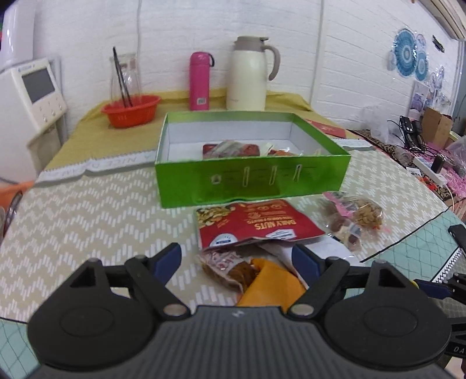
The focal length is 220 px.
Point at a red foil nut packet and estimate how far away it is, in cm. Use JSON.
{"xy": [233, 224], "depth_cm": 23.4}
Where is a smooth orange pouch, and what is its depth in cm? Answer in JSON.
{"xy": [275, 286], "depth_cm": 15.3}
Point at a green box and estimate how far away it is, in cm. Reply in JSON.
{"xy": [186, 179], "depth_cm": 25.7}
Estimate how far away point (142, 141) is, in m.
0.445
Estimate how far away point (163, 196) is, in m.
0.263
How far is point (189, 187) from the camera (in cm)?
26.5
